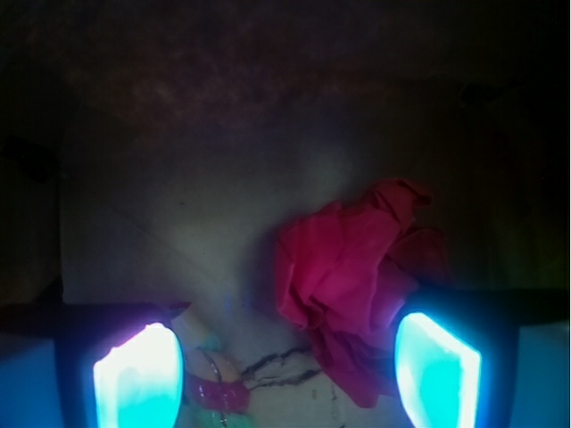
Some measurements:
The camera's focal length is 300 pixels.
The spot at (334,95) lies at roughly 0.103 m from the camera.
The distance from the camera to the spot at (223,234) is 0.107 m.
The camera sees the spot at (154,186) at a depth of 0.105 m.
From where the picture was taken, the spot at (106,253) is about 0.103 m away.
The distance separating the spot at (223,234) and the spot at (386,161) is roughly 0.070 m.
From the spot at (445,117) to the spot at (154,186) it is 0.114 m.
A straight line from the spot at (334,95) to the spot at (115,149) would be 0.080 m long.
